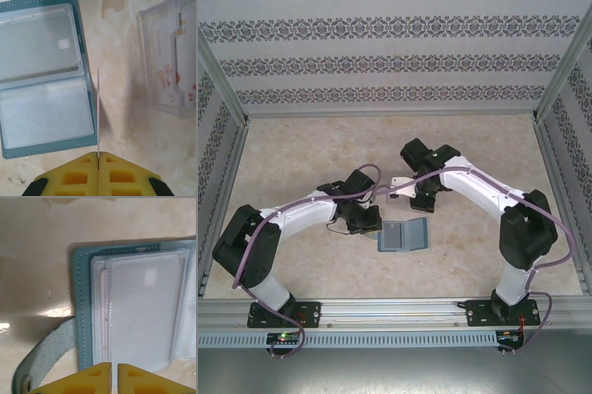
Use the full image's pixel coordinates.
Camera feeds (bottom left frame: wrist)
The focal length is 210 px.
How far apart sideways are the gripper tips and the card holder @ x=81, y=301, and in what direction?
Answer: 0.8 inches left
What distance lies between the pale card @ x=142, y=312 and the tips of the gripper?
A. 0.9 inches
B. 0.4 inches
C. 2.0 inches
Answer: C.
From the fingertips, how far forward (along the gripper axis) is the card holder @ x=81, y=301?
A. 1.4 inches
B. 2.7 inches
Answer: A.
